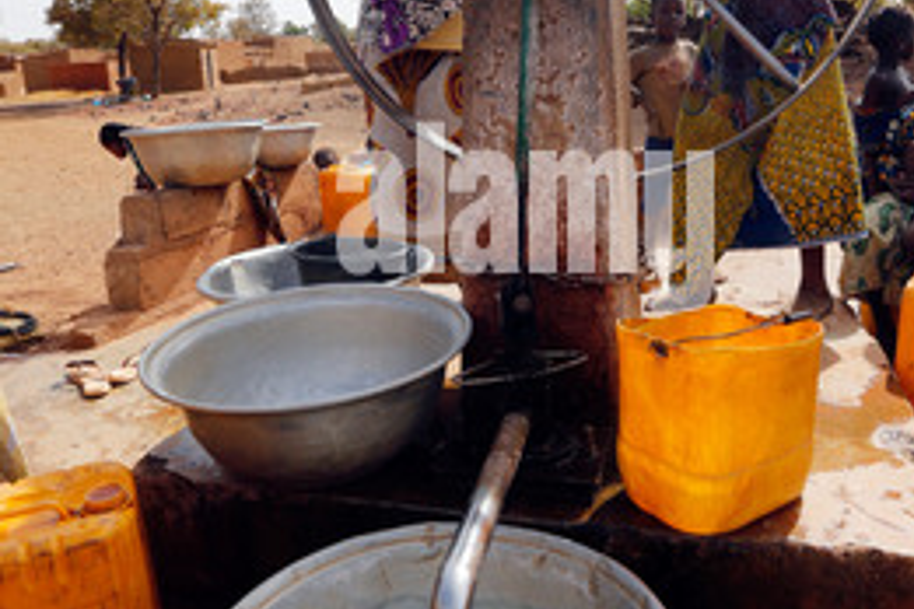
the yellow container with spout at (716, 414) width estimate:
27cm
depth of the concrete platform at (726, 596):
138cm
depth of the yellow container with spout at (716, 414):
129cm
